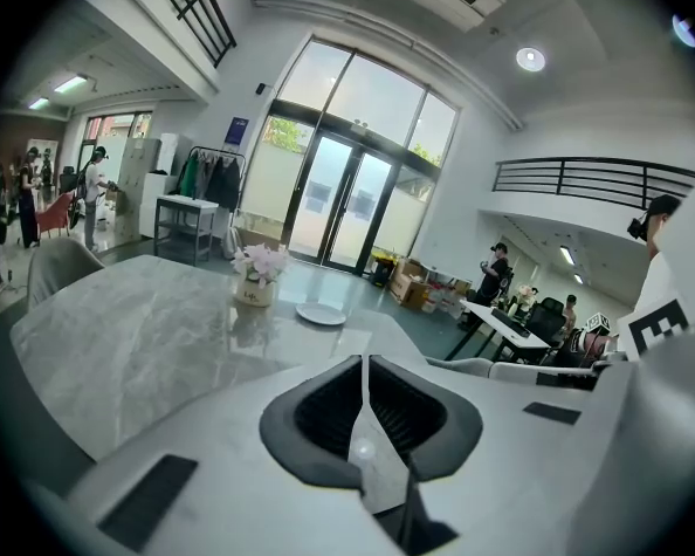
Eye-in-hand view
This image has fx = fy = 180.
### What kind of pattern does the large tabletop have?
Grey marble-like veining

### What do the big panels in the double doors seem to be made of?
They seem to be made of glass.

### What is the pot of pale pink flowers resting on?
The flower pot is on the large table.

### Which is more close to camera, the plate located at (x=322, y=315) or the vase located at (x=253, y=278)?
the vase

